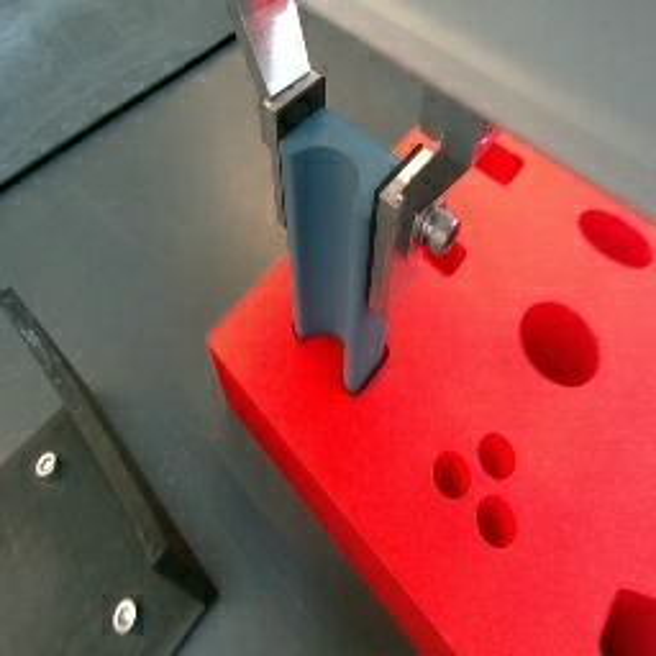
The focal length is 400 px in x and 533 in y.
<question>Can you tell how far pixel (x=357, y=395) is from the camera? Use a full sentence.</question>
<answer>From where the picture was taken, pixel (x=357, y=395) is about 17.1 centimeters away.</answer>
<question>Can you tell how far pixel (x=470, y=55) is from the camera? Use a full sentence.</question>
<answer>From where the picture was taken, pixel (x=470, y=55) is about 6.8 centimeters away.</answer>
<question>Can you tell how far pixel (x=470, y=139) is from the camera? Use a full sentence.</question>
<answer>From where the picture was taken, pixel (x=470, y=139) is about 9.7 centimeters away.</answer>
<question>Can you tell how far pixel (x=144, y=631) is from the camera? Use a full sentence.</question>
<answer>From where the picture was taken, pixel (x=144, y=631) is about 17.0 centimeters away.</answer>
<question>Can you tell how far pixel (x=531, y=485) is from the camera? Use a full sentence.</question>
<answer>From where the picture was taken, pixel (x=531, y=485) is about 15.4 centimeters away.</answer>
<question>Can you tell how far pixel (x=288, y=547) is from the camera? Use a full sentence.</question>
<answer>From where the picture was taken, pixel (x=288, y=547) is about 19.1 centimeters away.</answer>
